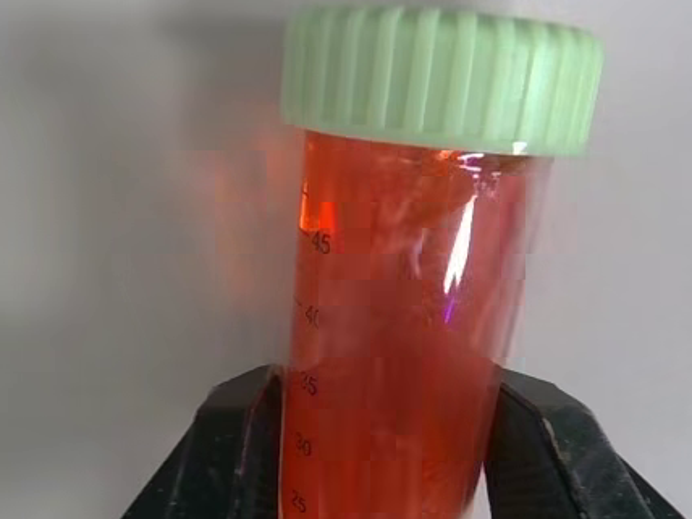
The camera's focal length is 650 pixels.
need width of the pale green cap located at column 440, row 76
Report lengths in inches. 0.5 in.
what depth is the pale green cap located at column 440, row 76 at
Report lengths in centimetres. 6.7 cm.
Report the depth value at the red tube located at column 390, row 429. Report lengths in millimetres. 84 mm.
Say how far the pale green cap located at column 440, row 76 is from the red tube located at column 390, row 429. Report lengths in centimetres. 4.3 cm.
